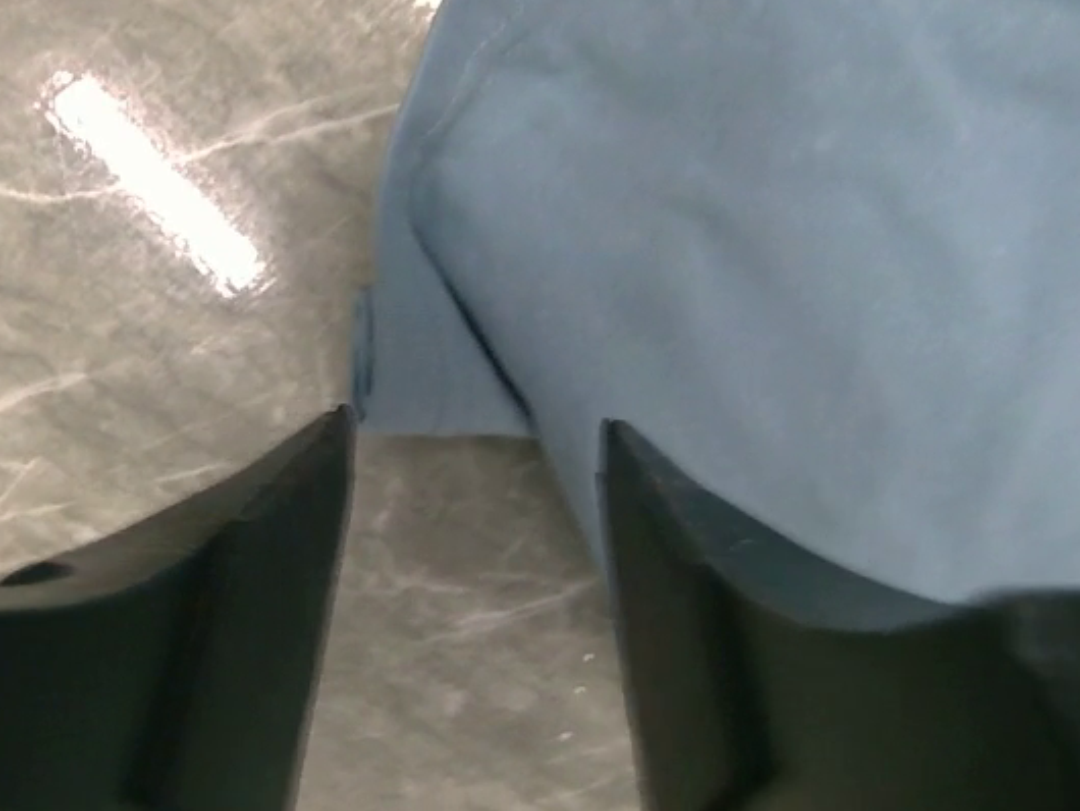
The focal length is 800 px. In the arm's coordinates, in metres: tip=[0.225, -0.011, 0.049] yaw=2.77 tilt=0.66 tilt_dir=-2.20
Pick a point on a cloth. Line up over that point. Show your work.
Cloth: pixel (775, 159)
Going straight down, the gripper lands at: (456, 391)
Error right in the picture ≈ 0.076 m
Error up in the picture ≈ 0.049 m
Picture right, in the arm's axes = (cos(yaw), sin(yaw)) = (cos(2.77), sin(2.77)) = (-0.932, 0.363)
Picture up, in the arm's axes = (-sin(yaw), cos(yaw)) = (-0.363, -0.932)
Move = error right × picture right + error up × picture up = 0.076 × (-0.932, 0.363) + 0.049 × (-0.363, -0.932) = (-0.089, -0.018) m
Target = tip + move = (0.225, -0.011) + (-0.089, -0.018) = (0.136, -0.029) m
Length of the move = √((-0.089)² + (-0.018)²) = 0.091 m
Already lined up (within 0.02 m)? 0.091 ≥ 0.02, so no
